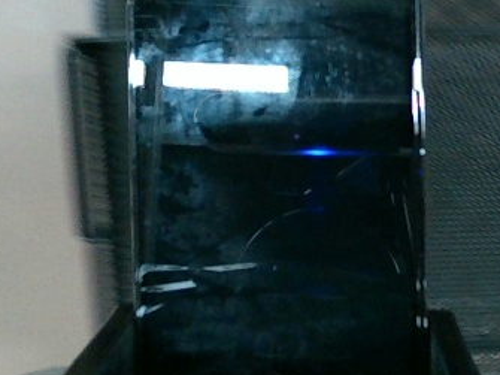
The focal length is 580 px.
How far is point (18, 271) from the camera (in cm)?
39.6
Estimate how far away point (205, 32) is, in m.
0.135
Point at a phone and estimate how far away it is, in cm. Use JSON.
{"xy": [279, 88], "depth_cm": 13.6}
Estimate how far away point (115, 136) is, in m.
0.256
